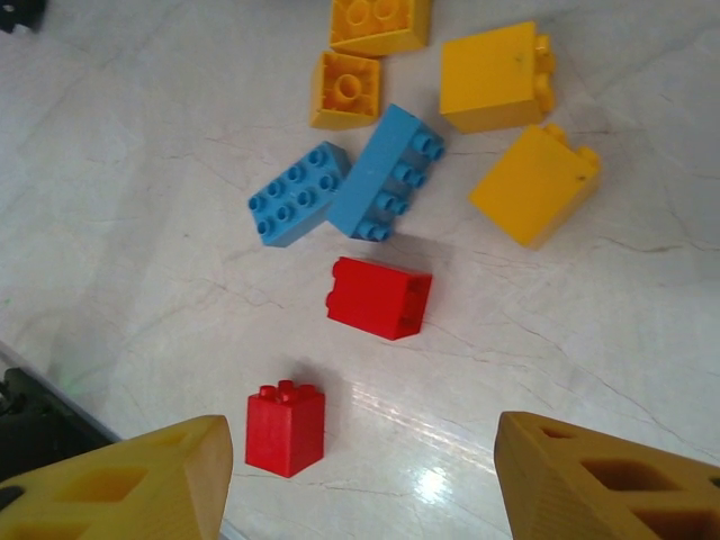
How big is the gap between the gripper tips and the yellow-orange lego seen at x=496, y=72? In cm, please.
15.6
For alignment with the red lego seen at x=378, y=298, what lateral step should the arm take? In cm, please. Use signs: + is right.
0.9
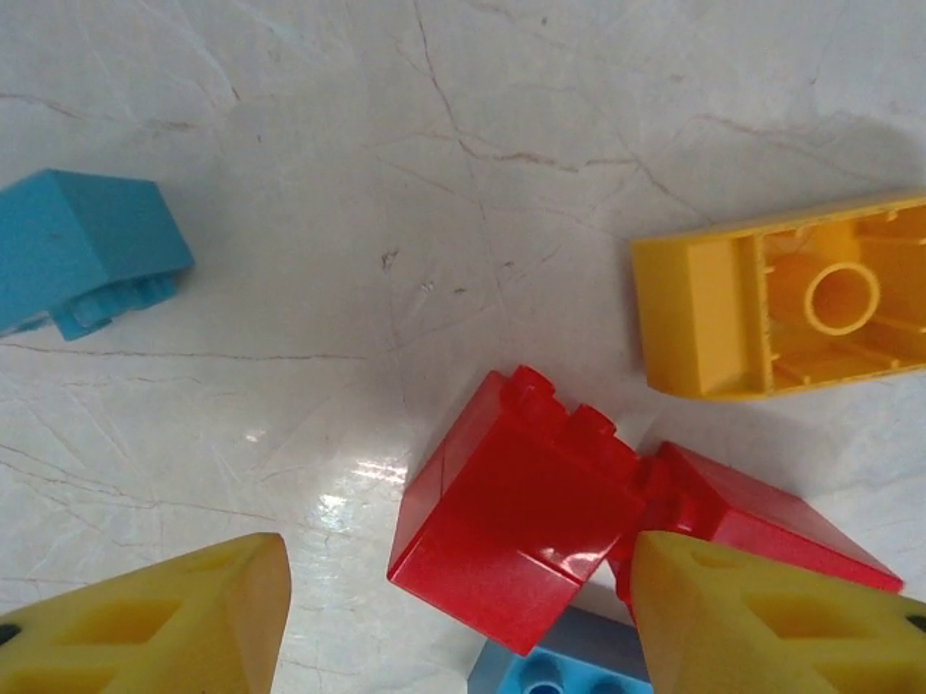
How big is the gap between the gripper tips and the red block seen at x=523, y=502? In cm, please.
1.5
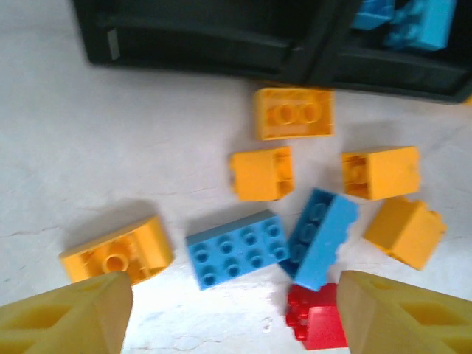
How big is the gap between the gripper tips and the red lego seen at x=312, y=315? In cm, please.
12.4
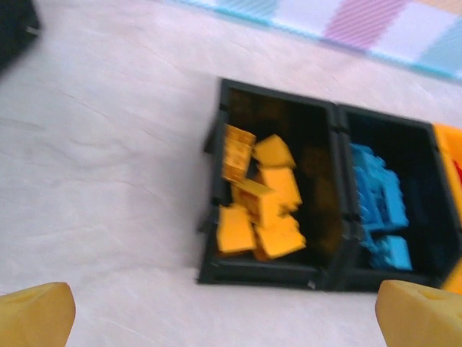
How big is the gap between the gripper tips and the yellow bin seen at x=453, y=140? In cm, please.
36.8
